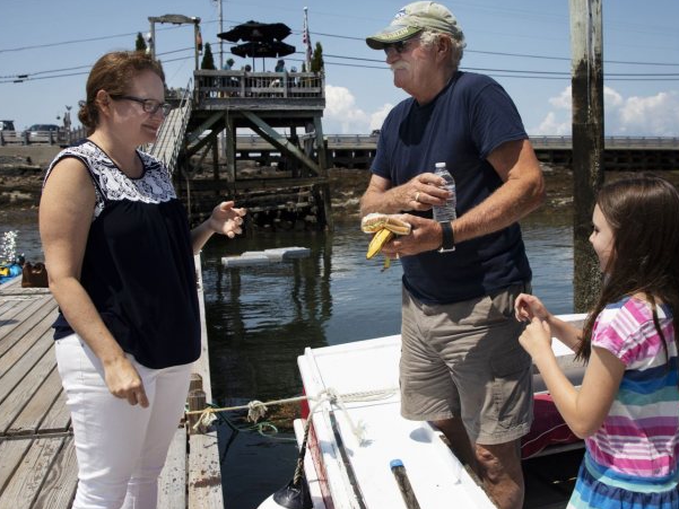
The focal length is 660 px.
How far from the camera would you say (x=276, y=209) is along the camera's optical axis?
24.6 meters

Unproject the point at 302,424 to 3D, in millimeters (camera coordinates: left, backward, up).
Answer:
(229, -4145, -1064)

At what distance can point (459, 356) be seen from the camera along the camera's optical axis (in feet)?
7.60

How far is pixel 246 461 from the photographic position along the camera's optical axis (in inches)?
221

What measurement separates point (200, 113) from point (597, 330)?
73.2 feet

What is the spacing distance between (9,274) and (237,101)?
12.4 metres

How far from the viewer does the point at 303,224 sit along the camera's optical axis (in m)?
26.0

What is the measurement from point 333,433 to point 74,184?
1670mm

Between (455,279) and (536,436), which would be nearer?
(455,279)

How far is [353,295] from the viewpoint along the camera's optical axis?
13.4 meters

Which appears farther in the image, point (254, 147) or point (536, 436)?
point (254, 147)

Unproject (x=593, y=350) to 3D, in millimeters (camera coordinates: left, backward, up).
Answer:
(-652, -1649, -247)

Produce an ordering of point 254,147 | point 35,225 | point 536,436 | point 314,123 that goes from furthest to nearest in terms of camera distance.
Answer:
point 254,147, point 35,225, point 314,123, point 536,436

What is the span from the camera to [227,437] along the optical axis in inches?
243

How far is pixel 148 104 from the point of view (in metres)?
2.15

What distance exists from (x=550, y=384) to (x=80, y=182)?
1460 mm

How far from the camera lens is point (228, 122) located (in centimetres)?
2234

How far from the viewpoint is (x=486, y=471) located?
7.81 feet

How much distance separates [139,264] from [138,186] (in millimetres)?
277

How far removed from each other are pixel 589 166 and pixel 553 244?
15.6 metres

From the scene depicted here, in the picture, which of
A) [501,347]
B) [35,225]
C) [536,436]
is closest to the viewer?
[501,347]

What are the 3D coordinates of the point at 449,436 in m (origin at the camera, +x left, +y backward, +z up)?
(-0.45, -2.68, -0.75)

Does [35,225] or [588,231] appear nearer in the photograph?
[588,231]
